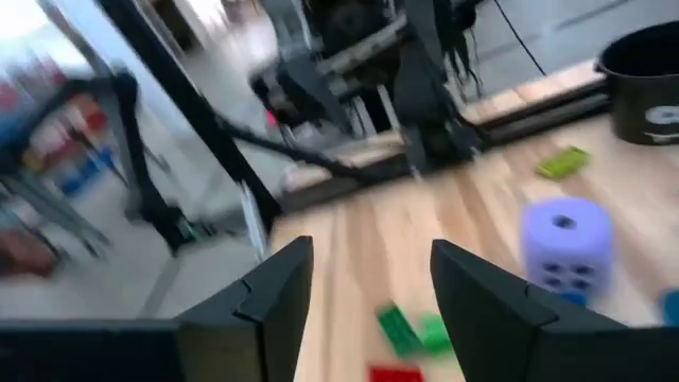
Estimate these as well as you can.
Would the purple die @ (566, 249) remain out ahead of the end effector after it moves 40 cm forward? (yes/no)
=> No
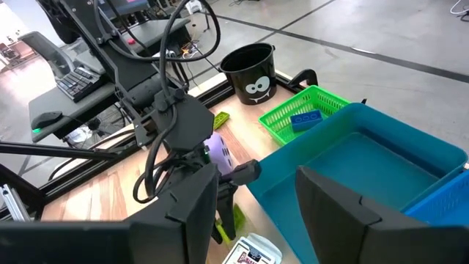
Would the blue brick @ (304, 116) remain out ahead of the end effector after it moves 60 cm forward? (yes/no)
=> No
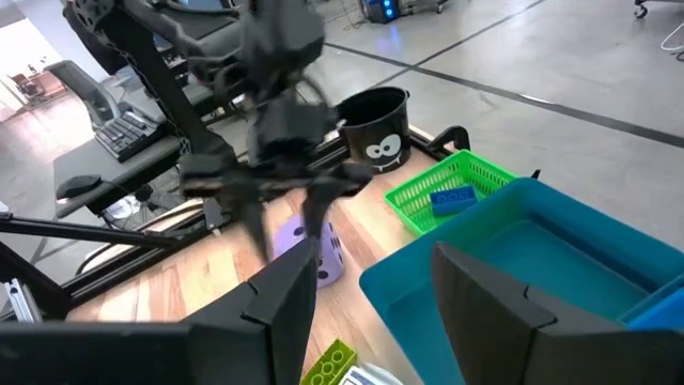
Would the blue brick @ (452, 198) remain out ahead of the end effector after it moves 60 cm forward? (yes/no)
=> No
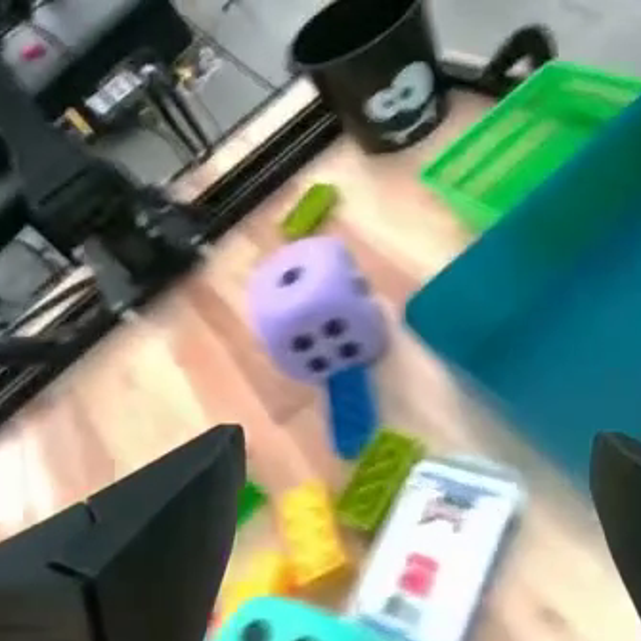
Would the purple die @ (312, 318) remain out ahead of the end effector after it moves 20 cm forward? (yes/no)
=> Yes
